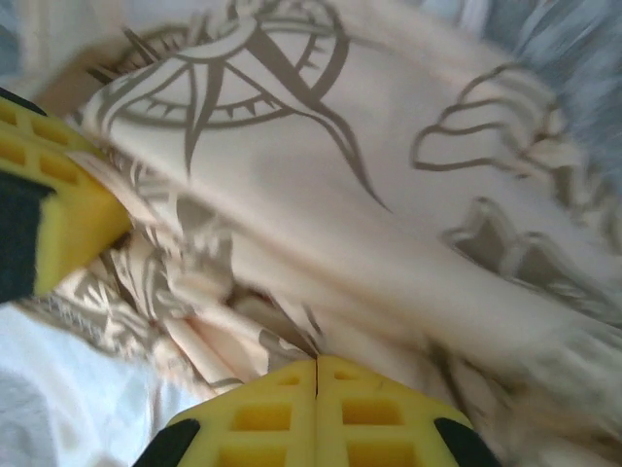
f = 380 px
What depth does the camera see the spot at pixel (x=228, y=419) at, in cm? Round it. Number only. Answer: 7
Let me know the depth of the spot at pixel (x=74, y=204). I need it in cm. Round it. Number only. Answer: 10
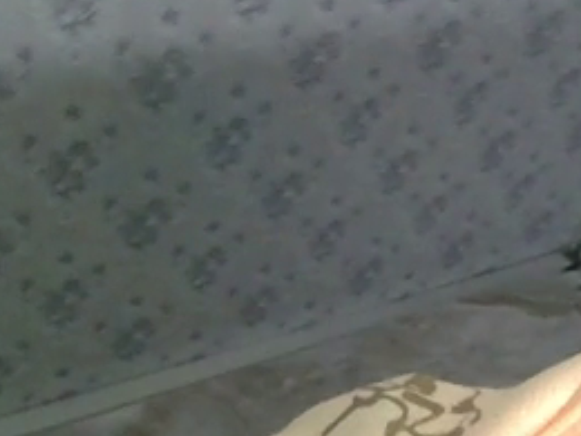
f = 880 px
What depth does the camera see the spot at pixel (x=226, y=323) at, in cm? Round it. Number only. Answer: 79
Let me know the depth of the spot at pixel (x=177, y=86). I need it in cm. Round it. Number only. Answer: 59
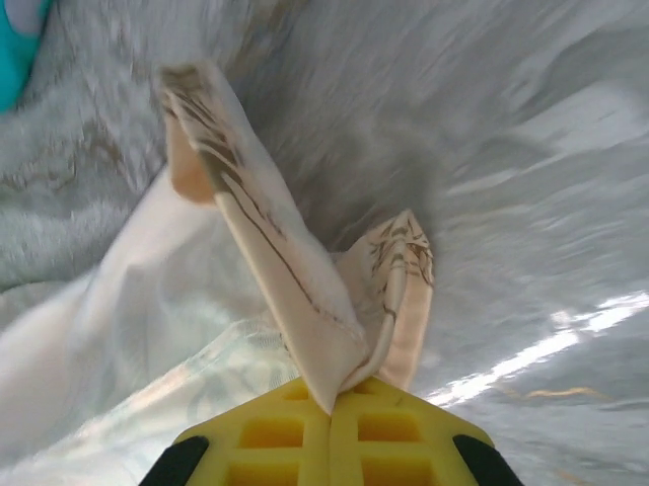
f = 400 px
What depth does the camera see the spot at pixel (x=311, y=405) at, in cm? Round it. Number only. Answer: 7
Let me know the depth of the spot at pixel (x=584, y=409). I need it in cm. Round it. Number only. Answer: 15
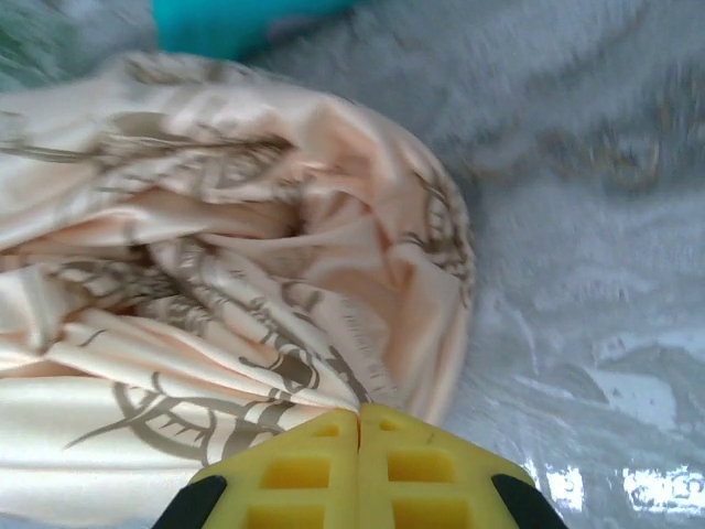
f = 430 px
What depth does the camera see the spot at pixel (x=259, y=427) at, in cm? Round it. Number only. Answer: 11
Let me know the depth of the spot at pixel (x=206, y=112). I need it in cm. Round it. Number only. Answer: 15
